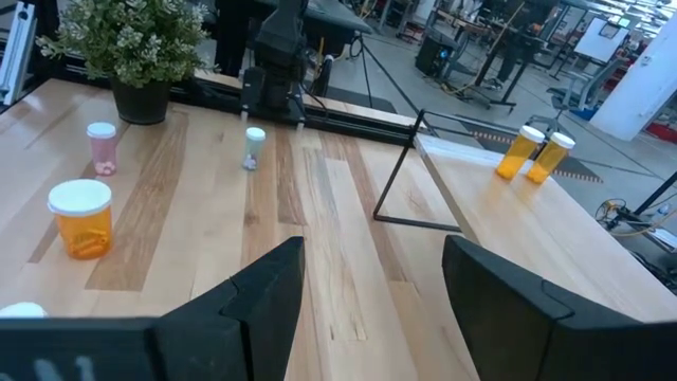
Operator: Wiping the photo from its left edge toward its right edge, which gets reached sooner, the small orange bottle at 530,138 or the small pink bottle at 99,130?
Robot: The small pink bottle.
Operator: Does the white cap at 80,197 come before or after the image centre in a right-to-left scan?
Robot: After.
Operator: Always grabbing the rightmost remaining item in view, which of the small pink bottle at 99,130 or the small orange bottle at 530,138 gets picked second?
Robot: The small pink bottle.
